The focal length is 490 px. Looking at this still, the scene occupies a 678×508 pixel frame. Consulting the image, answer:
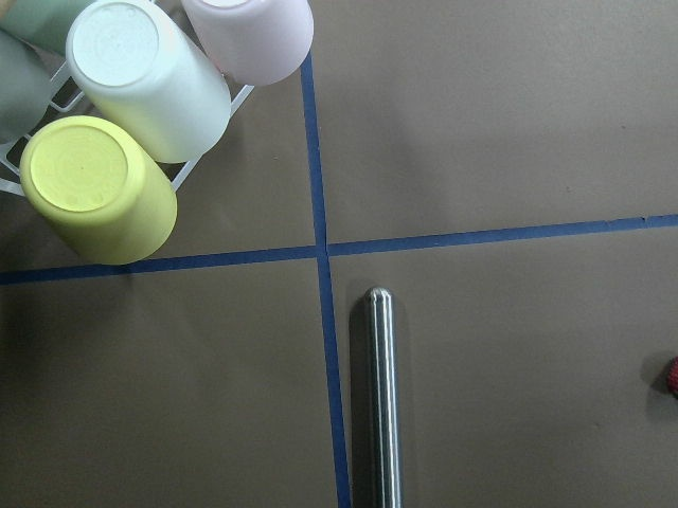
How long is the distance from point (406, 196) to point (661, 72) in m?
0.24

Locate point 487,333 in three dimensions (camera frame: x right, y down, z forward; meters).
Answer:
(0.119, 0.062, 0.396)

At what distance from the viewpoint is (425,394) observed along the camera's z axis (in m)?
0.39

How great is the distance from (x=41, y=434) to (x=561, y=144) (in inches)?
18.77

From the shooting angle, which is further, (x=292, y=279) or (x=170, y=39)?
(x=292, y=279)

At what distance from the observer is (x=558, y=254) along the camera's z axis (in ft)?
1.31

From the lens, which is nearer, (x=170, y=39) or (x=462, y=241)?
(x=170, y=39)

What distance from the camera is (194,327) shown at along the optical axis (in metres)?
0.39

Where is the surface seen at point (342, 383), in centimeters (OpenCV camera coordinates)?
(0.3, 10.1, 39.1)

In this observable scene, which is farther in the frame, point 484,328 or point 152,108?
point 484,328

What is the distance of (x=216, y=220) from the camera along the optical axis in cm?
39.7

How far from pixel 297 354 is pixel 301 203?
0.396ft

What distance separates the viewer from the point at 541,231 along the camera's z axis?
0.40 m

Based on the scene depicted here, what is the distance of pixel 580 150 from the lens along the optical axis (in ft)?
1.33

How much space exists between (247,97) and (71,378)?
0.26 metres

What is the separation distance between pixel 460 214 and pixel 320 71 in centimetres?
16.5

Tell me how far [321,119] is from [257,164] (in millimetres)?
64

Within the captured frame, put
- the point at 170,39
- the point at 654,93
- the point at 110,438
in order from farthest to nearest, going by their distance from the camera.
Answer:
the point at 654,93
the point at 110,438
the point at 170,39

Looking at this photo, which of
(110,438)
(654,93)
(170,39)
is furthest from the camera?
(654,93)

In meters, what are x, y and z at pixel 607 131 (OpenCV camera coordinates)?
(0.222, -0.104, 0.408)

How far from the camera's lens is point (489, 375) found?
1.290 ft

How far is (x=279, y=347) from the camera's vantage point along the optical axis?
1.284 ft

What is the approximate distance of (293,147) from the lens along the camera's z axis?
0.40m
